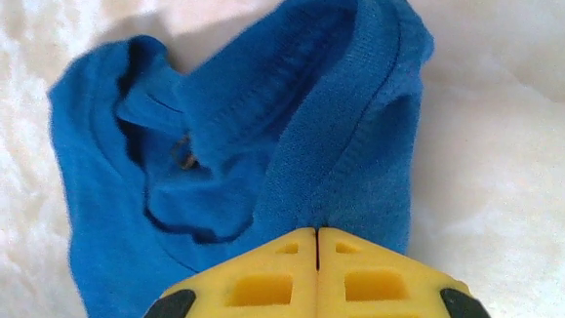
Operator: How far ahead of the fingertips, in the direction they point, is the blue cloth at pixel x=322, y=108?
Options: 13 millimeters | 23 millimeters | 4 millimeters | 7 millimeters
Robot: 23 millimeters
